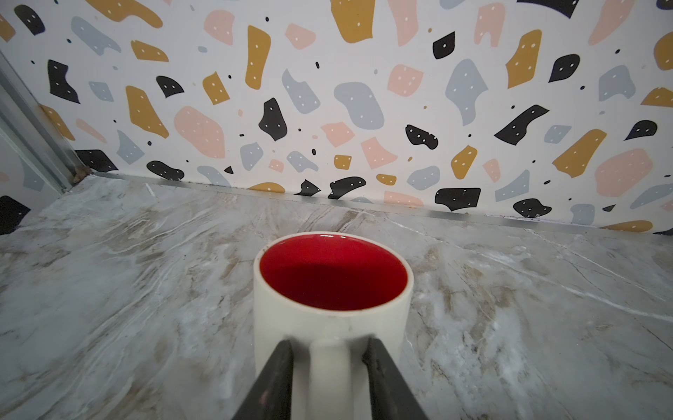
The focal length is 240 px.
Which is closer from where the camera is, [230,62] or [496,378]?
[496,378]

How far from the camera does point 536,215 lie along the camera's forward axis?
0.32m

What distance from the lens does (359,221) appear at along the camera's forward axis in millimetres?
277

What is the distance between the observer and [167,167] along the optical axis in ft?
1.04

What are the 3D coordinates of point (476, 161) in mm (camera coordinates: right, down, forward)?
(172, -64, 283)

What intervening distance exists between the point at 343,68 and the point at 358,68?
0.01 meters

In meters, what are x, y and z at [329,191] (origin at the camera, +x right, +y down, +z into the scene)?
(-0.004, -0.034, 0.326)

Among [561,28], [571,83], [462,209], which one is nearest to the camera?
[561,28]

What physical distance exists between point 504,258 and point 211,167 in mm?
365

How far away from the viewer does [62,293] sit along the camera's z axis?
0.20 meters

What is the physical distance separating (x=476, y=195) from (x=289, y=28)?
0.924ft

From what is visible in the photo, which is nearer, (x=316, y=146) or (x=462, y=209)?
(x=316, y=146)

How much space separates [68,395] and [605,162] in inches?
20.77

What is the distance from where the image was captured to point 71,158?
12.33 inches

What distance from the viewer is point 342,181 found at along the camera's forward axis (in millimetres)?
314

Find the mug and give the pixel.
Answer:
[332, 291]

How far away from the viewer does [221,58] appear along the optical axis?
23.1cm

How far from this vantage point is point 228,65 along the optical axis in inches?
9.23
